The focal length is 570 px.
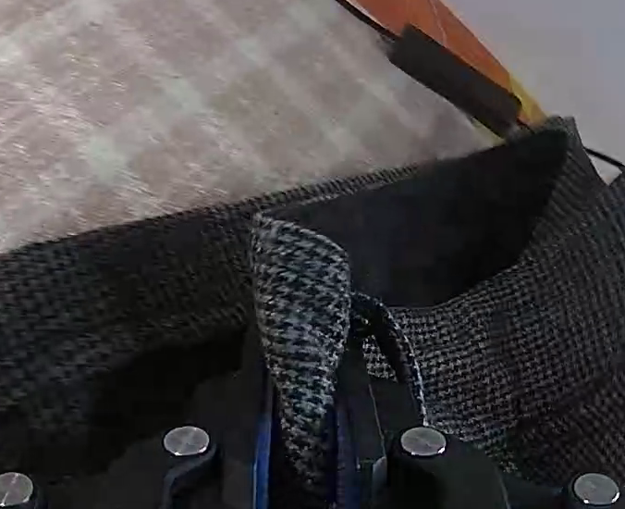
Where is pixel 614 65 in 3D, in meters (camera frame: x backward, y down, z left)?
(-0.281, -0.101, -0.173)

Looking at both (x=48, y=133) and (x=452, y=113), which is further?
(x=452, y=113)

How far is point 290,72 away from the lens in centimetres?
23.2

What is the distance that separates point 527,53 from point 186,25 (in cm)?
20.0

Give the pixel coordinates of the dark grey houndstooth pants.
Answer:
(582,336)

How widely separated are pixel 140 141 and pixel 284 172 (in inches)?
2.07

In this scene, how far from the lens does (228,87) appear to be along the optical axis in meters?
0.21

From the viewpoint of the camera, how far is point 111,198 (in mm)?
167

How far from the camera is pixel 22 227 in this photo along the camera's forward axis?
148mm

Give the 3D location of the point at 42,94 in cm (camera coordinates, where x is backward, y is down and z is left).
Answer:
(-17.0, -5.1, 9.0)

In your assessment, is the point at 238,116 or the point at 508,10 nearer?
the point at 238,116

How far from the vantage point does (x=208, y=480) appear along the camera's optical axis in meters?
0.08

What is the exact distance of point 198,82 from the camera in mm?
205

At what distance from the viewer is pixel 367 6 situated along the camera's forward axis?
11.15 inches

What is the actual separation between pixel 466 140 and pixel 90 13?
0.18m

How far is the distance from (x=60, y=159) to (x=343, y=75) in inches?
5.27

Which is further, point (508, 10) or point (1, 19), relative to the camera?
point (508, 10)

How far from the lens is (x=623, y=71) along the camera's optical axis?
0.919 ft
